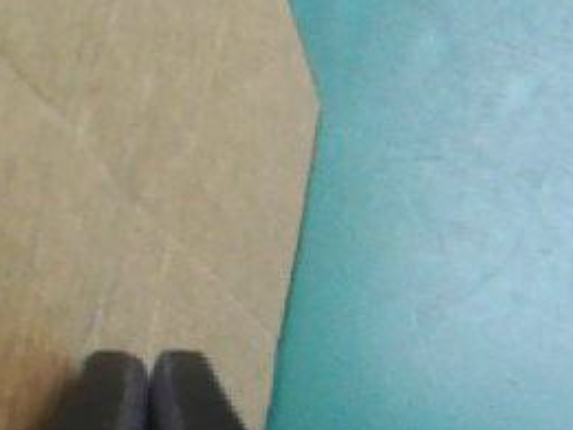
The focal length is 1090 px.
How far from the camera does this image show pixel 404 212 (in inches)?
9.69

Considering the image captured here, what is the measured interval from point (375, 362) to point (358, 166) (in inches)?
1.71

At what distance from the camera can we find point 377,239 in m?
0.246

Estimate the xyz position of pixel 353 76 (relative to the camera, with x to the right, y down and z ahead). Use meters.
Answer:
(0.015, -0.032, 0.254)

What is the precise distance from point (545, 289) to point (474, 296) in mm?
14

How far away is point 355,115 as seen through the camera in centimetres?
25.2

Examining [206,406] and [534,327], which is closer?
[206,406]

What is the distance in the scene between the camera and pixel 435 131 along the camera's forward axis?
24.9cm

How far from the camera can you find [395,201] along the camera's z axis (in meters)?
0.247

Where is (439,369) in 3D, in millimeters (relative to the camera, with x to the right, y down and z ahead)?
(32, 32, 239)

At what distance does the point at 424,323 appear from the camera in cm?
24.1

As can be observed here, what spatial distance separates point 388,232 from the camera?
0.246 m

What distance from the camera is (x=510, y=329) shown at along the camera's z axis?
9.39 inches

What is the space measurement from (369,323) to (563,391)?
0.040 metres

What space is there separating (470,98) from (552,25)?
0.078ft

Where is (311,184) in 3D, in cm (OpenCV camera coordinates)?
(0.6, -0.7, 25.0)

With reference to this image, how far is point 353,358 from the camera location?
24.2 centimetres

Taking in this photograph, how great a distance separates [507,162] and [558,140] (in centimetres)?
1.1

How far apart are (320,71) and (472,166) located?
0.040m
